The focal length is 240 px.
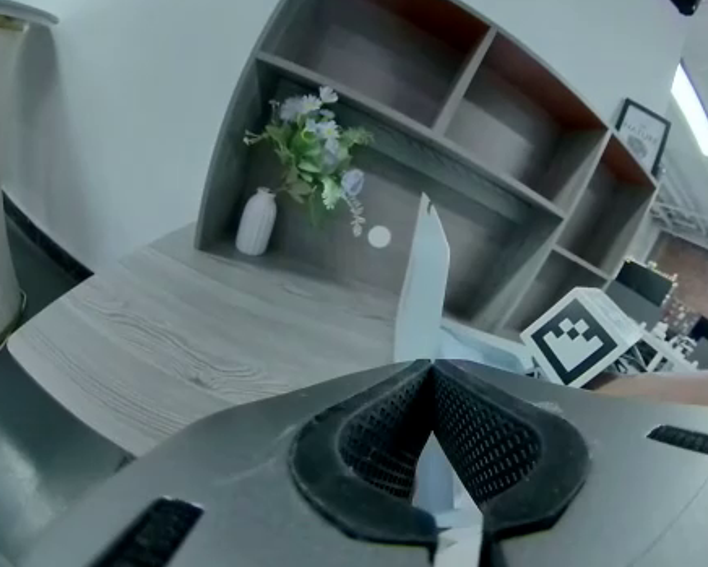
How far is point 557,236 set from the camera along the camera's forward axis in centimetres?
36.5

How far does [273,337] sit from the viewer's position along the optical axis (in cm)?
35.4

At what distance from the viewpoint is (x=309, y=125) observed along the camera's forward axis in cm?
31.1

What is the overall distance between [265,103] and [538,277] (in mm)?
766

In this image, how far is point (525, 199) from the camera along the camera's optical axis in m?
0.398

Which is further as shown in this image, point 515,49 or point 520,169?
point 520,169

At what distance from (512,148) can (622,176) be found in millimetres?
351

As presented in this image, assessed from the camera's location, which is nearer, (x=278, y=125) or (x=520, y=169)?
(x=278, y=125)

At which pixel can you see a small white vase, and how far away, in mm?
[257,221], 458 mm

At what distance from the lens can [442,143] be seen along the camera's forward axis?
314mm

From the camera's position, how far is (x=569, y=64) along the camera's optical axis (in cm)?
27.5

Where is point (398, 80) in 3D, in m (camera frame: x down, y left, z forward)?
(-0.383, -0.063, 0.366)

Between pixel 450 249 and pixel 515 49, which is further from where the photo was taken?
pixel 450 249

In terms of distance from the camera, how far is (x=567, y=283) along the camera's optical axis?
0.533m

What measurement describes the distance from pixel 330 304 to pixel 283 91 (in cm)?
40.7

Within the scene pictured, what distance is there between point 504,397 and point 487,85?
1.832 ft

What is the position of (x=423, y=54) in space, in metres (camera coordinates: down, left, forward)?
(-0.435, -0.104, 0.333)

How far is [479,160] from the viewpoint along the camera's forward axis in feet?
1.038
